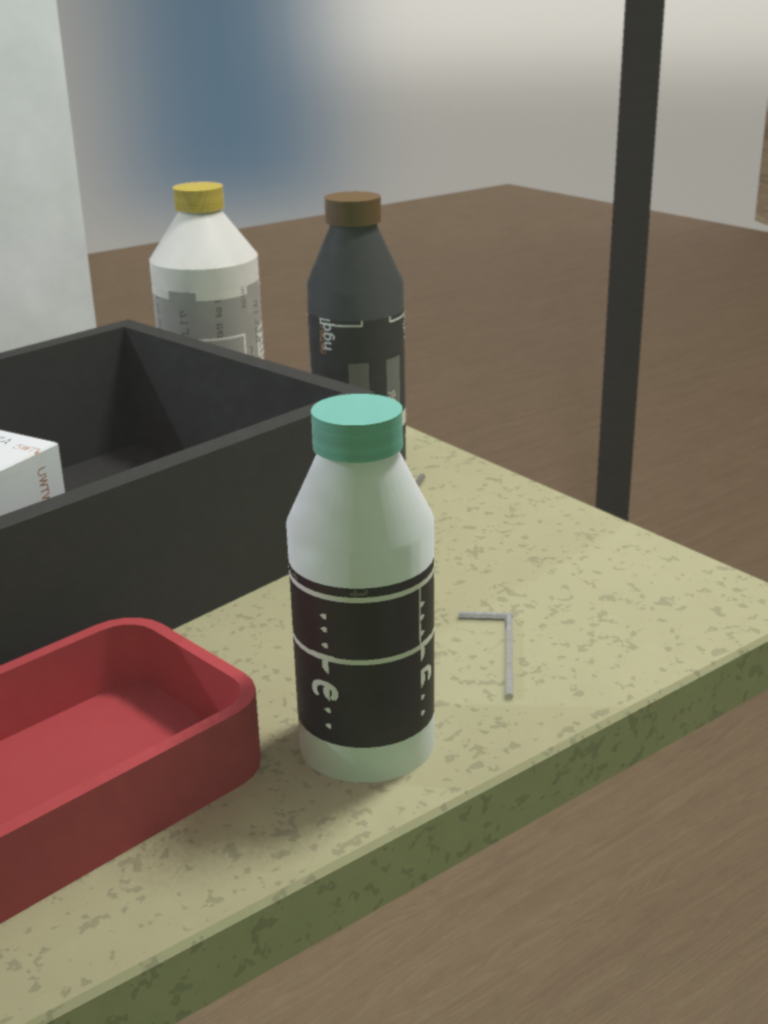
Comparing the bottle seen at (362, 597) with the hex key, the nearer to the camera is the bottle.
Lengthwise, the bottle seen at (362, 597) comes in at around 5.4 inches.
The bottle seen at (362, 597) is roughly 1.9 inches across.
